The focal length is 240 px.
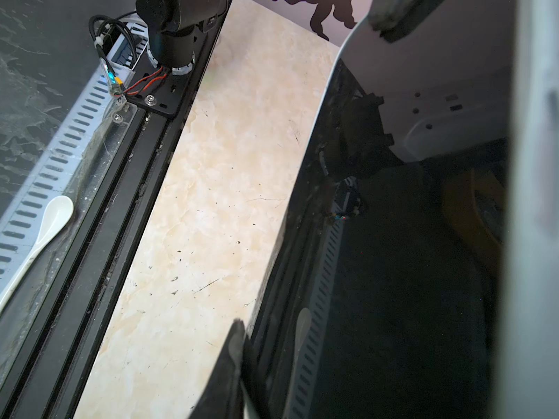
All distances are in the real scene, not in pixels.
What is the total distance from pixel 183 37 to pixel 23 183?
25.3cm

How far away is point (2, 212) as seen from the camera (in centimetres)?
22.8

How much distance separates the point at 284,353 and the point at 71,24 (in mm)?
495

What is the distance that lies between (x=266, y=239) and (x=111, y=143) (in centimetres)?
23.8

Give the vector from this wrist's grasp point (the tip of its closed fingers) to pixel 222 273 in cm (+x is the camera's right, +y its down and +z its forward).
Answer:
(-6.9, 2.9, 20.5)

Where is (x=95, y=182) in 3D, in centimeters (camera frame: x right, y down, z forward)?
(-22.5, -3.1, 27.2)

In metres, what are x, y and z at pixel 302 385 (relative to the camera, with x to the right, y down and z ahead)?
(0.018, 0.139, 0.206)

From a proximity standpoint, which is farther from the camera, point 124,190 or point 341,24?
point 341,24

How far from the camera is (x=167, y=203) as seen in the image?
0.987 feet

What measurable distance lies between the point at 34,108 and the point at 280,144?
1.096 feet

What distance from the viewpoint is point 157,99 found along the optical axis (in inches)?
12.94

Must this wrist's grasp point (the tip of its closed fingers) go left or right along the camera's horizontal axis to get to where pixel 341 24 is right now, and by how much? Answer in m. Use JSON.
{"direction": "right", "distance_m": 0.161}

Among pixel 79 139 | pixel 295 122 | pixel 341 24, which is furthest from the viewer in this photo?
pixel 341 24

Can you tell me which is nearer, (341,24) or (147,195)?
(147,195)

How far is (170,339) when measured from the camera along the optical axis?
10.21 inches

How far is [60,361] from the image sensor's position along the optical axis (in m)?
0.218

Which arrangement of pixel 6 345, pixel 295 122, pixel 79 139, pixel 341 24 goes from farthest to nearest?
pixel 341 24 → pixel 295 122 → pixel 79 139 → pixel 6 345

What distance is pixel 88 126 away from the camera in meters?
0.287

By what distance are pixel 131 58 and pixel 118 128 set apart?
0.119m

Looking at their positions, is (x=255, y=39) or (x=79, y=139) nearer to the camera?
(x=79, y=139)

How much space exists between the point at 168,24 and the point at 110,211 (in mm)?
223

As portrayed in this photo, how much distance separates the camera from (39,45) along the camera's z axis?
0.291 meters

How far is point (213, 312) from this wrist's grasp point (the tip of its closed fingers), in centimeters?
21.4

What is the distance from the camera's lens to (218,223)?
319 mm

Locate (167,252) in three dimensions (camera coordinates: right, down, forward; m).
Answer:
(-0.140, 0.049, 0.284)

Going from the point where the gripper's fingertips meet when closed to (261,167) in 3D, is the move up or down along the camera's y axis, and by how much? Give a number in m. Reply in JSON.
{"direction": "up", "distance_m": 0.112}

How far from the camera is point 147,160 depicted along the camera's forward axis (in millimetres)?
307
